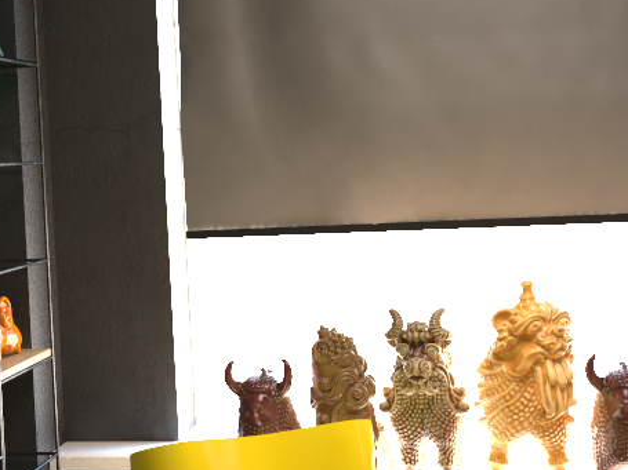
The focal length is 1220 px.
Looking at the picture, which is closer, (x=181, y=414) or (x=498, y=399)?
(x=498, y=399)

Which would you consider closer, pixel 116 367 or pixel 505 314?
pixel 505 314

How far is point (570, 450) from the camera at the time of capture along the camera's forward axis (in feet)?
13.7

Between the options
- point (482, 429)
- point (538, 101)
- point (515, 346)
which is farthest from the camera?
point (482, 429)

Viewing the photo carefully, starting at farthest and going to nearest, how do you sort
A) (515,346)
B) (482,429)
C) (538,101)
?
(482,429)
(538,101)
(515,346)

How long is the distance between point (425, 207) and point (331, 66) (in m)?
0.60

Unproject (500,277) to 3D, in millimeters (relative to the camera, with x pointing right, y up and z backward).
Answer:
(684, -154, -4595)

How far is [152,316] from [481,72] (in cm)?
147

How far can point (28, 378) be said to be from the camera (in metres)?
4.25

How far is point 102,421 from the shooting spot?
4.53 meters

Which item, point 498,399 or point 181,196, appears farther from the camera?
point 181,196

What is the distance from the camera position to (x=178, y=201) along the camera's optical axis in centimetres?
463

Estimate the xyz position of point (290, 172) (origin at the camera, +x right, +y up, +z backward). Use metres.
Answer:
(-0.09, 0.22, -4.38)

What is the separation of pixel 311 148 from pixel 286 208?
237 millimetres

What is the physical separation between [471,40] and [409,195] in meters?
0.58

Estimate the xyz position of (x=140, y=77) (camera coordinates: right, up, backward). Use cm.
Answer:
(-64, 58, -442)

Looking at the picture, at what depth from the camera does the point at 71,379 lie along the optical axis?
179 inches

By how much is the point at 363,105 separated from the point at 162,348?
3.78 ft

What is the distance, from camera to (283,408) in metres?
3.79

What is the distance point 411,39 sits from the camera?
14.1 ft

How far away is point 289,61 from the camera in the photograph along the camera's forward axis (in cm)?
434

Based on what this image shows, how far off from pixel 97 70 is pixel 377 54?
1.03 metres

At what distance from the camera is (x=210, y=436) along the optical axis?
4.57m
